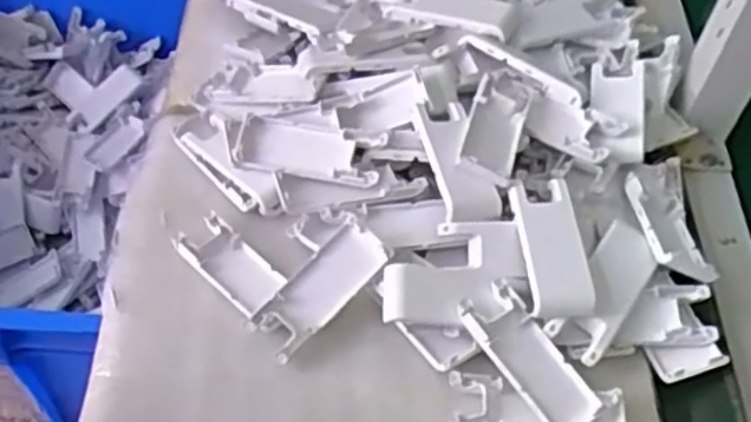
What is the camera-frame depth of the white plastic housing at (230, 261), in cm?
54.2
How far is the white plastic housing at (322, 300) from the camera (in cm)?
51.7
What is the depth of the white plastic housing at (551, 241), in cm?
50.7
